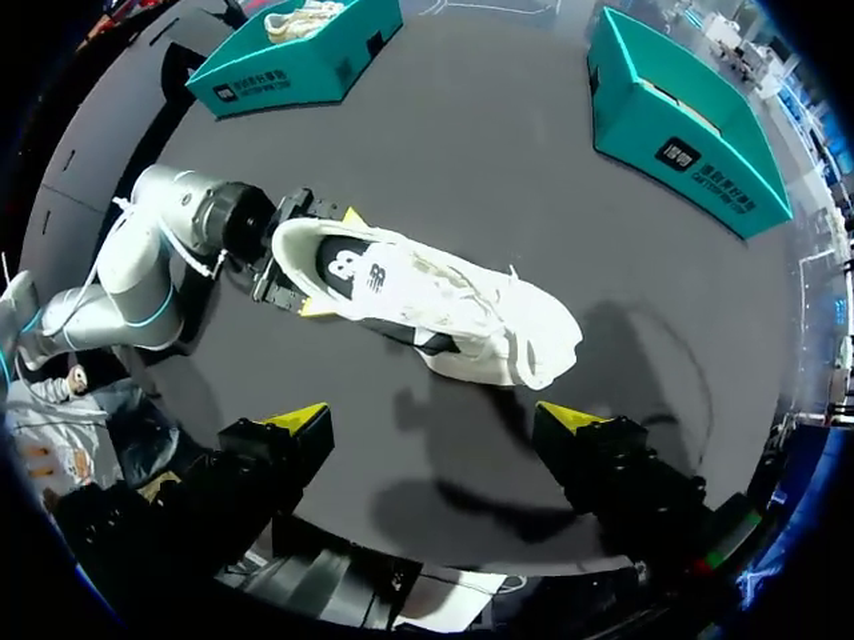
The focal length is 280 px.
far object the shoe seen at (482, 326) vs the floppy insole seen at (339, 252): floppy insole
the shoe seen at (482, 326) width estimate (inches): 3
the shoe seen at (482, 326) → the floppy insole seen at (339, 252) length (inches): 6
